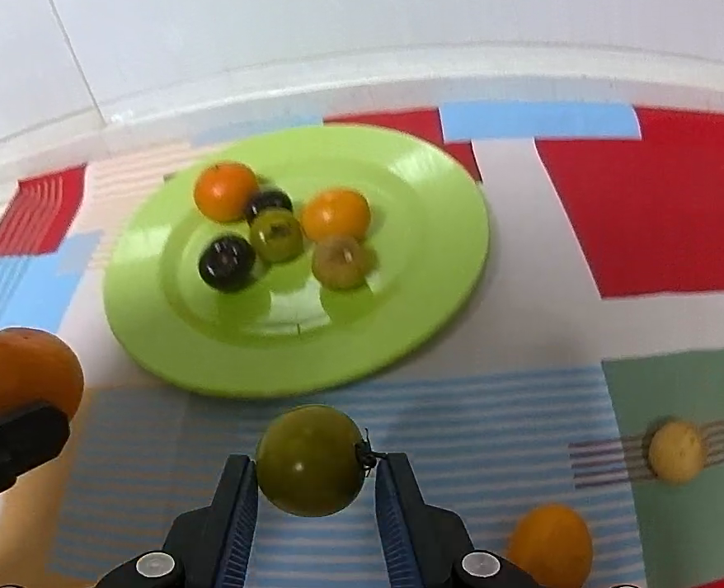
Is the point at (619,154) out past 10 cm from the camera? Answer: yes
Depth reading at the point at (626,256) in centimetres? Answer: 26 cm
Compute the depth of the point at (506,34) in camera coordinates. In centimetres, please. Answer: 33 cm
